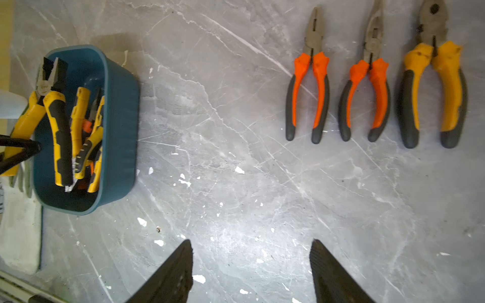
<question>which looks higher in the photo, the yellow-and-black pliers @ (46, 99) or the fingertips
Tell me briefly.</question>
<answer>In the photo, the yellow-and-black pliers @ (46, 99) appears higher than the fingertips.</answer>
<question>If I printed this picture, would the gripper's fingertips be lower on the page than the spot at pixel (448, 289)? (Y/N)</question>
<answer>N.</answer>
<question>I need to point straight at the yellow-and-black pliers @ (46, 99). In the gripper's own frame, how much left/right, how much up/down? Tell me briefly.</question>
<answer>Shift 10.9 inches left and 1.7 inches up.</answer>
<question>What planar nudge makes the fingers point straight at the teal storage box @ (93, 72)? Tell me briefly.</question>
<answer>Jog 11.6 inches left and 2.8 inches up.</answer>
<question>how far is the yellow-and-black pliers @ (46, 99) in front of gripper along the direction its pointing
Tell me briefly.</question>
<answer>6.8 inches.</answer>
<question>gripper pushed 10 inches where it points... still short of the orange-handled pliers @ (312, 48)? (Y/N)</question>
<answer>N.</answer>
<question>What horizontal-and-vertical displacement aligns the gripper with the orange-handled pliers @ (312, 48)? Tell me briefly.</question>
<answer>Go 3.3 inches right and 4.0 inches up.</answer>
